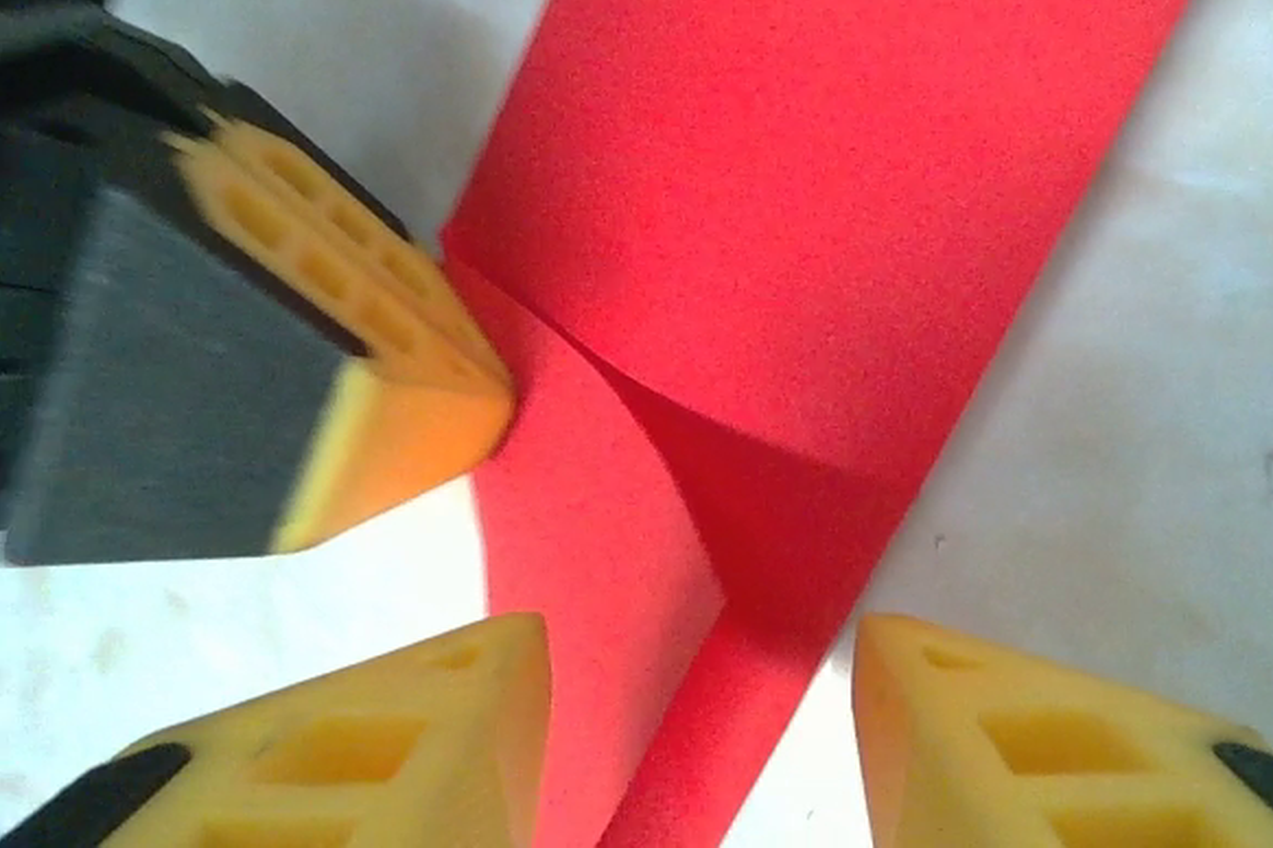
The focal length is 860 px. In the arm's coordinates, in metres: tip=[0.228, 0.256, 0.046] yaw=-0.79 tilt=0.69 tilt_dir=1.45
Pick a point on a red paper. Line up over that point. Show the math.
Red paper: pixel (851, 38)
Spot straight below the gripper: (819, 587)
Offset right in the picture ≈ 0.007 m
Offset up in the picture ≈ 0.082 m
Picture right, in the arm's axes = (cos(yaw), sin(yaw)) = (cos(-0.79), sin(-0.79)) = (0.704, -0.710)
Picture up, in the arm's axes = (-sin(yaw), cos(yaw)) = (0.710, 0.704)
Move = offset right × picture right + offset up × picture up = 0.007 × (0.704, -0.710) + 0.082 × (0.710, 0.704) = (0.063, 0.053) m
New position = tip + move = (0.228, 0.256) + (0.063, 0.053) = (0.291, 0.309) m
Distance to move = √(0.063² + 0.053²) = 0.082 m
Lined up before the move (within 0.02 m)? 0.082 ≥ 0.02, so no
